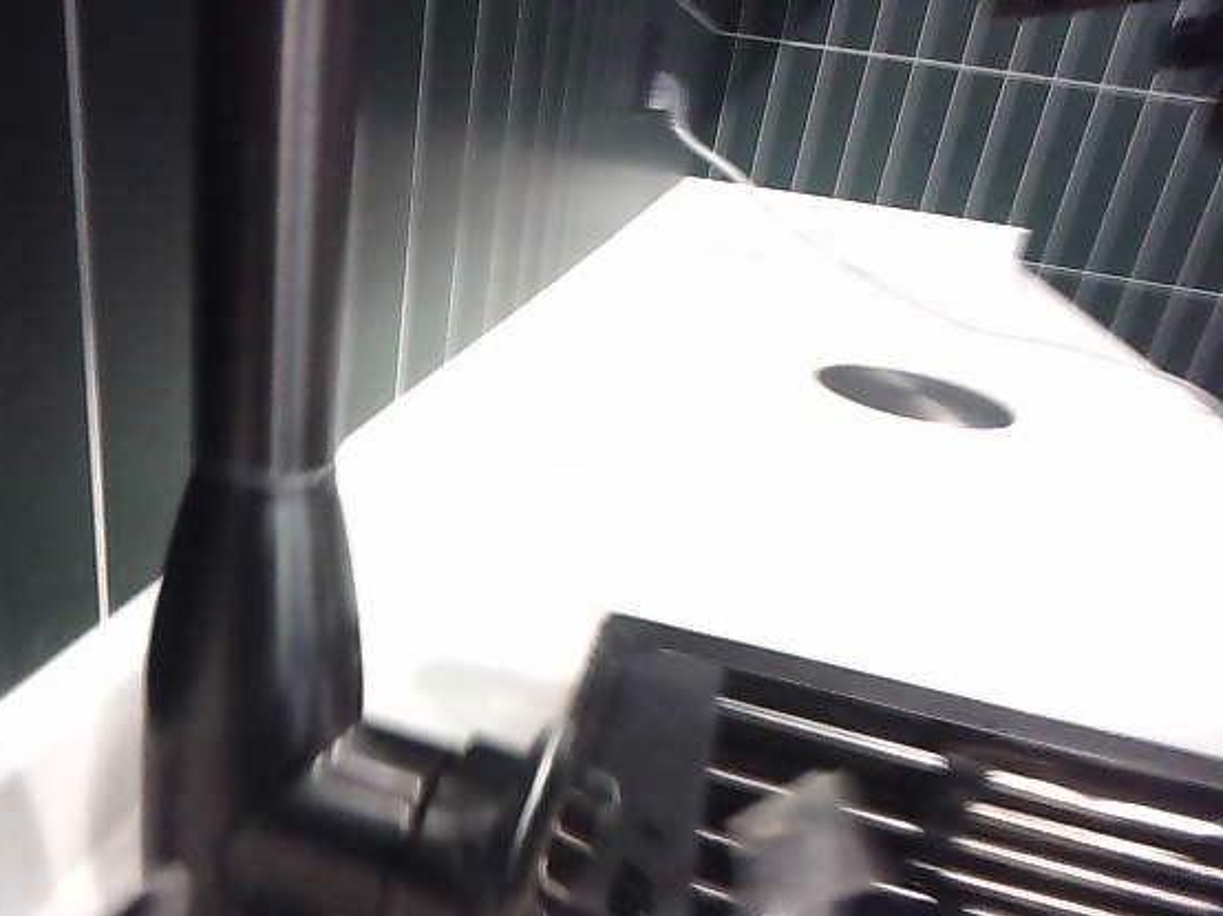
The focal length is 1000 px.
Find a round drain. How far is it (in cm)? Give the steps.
Pixel: (910, 396)
Opposite edges: (816, 376), (1011, 415)
Size in the image = √((1011 - 816)² + (415 - 376)²) = 199 px
Real size ≈ 16.1 cm
Depth = focal length · real size / size in the image = 1000 · 16.1 / 199 = 80.9 cm
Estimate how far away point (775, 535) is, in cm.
54.4
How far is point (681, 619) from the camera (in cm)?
44.5
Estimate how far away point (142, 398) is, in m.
0.266
